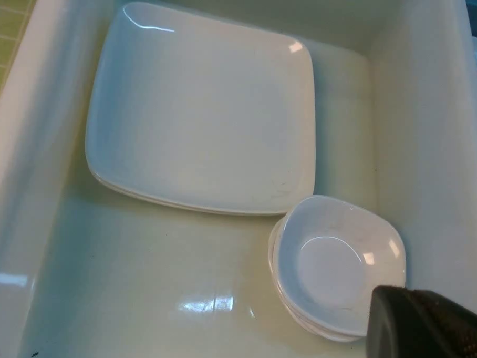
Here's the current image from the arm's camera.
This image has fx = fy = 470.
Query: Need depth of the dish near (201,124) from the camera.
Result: Roughly 50.9 cm from the viewpoint.
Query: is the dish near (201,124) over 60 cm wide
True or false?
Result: false
